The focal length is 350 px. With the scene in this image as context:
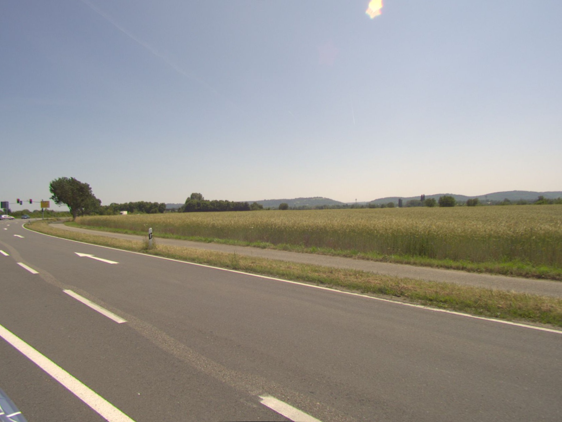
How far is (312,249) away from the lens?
52.6 feet

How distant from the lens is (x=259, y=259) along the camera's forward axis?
11629 millimetres

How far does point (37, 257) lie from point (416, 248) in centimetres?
1440

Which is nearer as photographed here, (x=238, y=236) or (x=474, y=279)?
(x=474, y=279)

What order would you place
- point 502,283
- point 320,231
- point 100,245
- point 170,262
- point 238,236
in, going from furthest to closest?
point 238,236
point 100,245
point 320,231
point 170,262
point 502,283

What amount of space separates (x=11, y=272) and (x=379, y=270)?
10.4 meters

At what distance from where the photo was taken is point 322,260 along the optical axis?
12.6m

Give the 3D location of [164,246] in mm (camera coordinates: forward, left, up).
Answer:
(18092, 6090, -1796)

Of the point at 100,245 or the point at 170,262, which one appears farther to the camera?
the point at 100,245

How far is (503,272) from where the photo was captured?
9.72m

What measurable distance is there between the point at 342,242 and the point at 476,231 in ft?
17.9

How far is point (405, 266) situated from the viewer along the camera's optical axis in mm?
11139

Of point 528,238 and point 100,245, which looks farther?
point 100,245

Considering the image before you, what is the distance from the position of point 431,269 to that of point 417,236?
3168 millimetres

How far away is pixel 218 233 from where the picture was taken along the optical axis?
896 inches

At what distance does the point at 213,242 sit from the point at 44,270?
35.3 ft

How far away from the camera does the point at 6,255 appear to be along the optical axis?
13640mm

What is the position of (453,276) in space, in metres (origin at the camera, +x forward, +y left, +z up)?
(9.43, -4.51, -1.66)

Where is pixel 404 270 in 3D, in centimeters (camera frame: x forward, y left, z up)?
(1043, -358, -169)

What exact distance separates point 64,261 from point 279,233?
34.9ft

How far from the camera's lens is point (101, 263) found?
453 inches

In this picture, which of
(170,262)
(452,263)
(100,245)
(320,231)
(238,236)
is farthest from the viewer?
(238,236)

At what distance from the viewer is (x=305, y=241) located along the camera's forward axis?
56.9 ft
